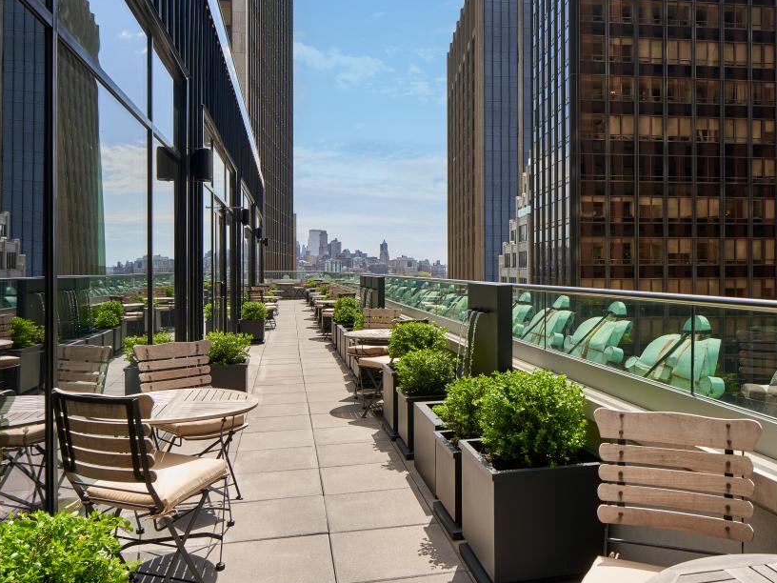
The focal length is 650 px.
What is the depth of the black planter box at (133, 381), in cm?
713.7
